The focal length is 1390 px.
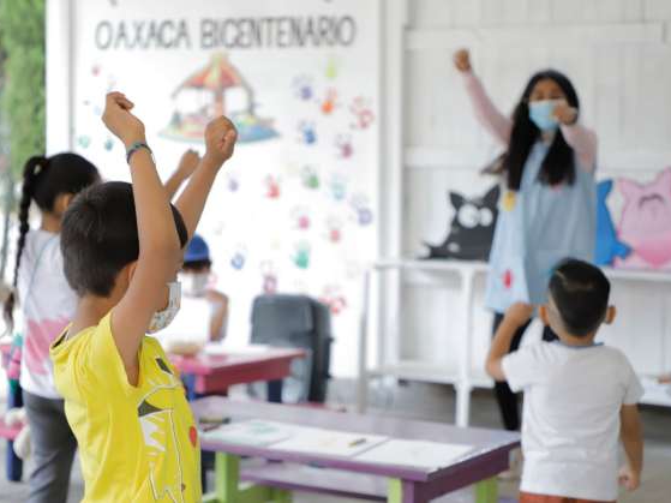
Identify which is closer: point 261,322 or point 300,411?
point 300,411

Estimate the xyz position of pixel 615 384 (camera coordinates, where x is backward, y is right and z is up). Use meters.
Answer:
(-3.10, 0.62, -0.30)

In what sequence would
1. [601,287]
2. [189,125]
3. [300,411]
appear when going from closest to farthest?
[601,287]
[300,411]
[189,125]

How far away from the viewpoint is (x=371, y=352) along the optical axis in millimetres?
6646

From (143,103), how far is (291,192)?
1020 millimetres

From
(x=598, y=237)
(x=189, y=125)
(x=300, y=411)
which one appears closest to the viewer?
(x=300, y=411)

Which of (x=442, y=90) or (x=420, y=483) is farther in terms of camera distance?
(x=442, y=90)

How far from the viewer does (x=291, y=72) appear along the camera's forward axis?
6.81 meters

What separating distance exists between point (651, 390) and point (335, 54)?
86.8 inches

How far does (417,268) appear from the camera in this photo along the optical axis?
6.42 m

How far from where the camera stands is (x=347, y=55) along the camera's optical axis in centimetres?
664

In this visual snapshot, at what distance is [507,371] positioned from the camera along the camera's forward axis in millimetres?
3234

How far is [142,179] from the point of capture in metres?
1.93

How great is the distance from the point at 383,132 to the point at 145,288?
4.64 metres

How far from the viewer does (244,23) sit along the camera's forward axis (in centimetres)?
693

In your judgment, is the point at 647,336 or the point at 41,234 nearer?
the point at 41,234

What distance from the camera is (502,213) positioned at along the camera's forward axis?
5.05 metres

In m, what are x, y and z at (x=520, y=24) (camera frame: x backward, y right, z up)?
(-6.19, 0.82, 1.01)

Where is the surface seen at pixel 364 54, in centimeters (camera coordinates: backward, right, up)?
(-660, 14, 94)

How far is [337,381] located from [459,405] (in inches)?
35.6

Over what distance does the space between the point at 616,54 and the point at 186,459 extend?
428 cm

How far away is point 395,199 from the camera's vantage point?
653cm

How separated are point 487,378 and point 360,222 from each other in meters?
1.10
